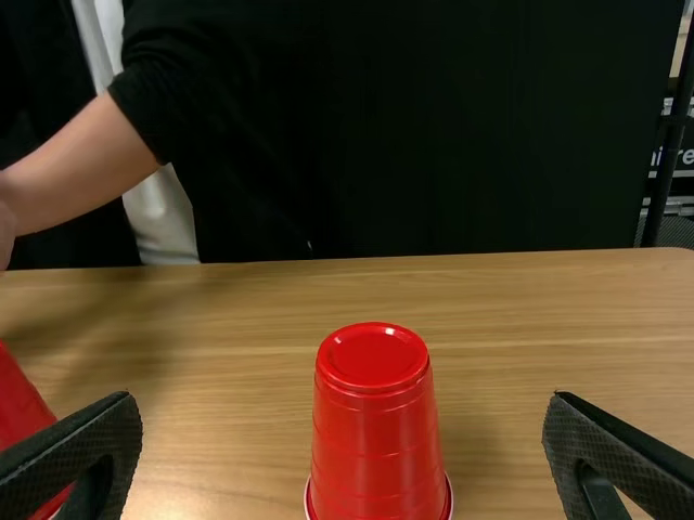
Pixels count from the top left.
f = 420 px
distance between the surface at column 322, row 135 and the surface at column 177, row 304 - 307 mm
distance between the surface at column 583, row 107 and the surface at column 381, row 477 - 594 mm
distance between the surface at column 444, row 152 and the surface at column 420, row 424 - 474 mm
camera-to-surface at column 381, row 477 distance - 223 mm
